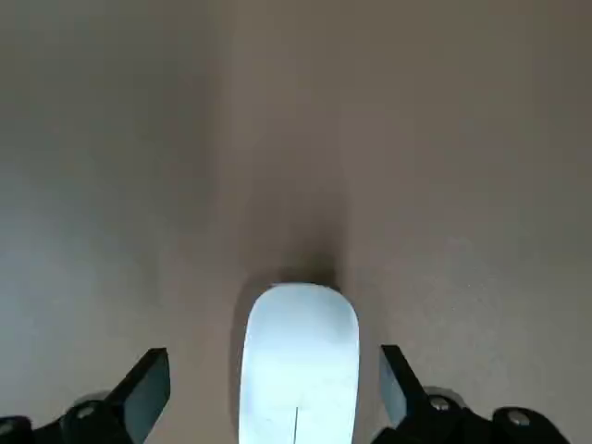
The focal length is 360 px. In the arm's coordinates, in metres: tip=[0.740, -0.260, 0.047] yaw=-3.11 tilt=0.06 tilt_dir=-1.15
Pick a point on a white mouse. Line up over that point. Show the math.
White mouse: at (301, 353)
Where the gripper would land: (281, 332)
Error right in the picture ≈ 0.010 m
Error up in the picture ≈ -0.010 m
Picture right, in the arm's axes = (cos(yaw), sin(yaw)) = (cos(-3.11), sin(-3.11)) = (-1.000, -0.032)
Picture up, in the arm's axes = (-sin(yaw), cos(yaw)) = (0.032, -1.000)
Move = error right × picture right + error up × picture up = 0.010 × (-1.000, -0.032) + (-0.010) × (0.032, -1.000) = (-0.010, 0.010) m
Goal = tip + move = (0.740, -0.260) + (-0.010, 0.010) = (0.730, -0.250) m
Distance to move = √((-0.010)² + 0.010²) = 0.014 m
Lined up to begin with (within 0.02 m)? 0.014 < 0.02, so yes
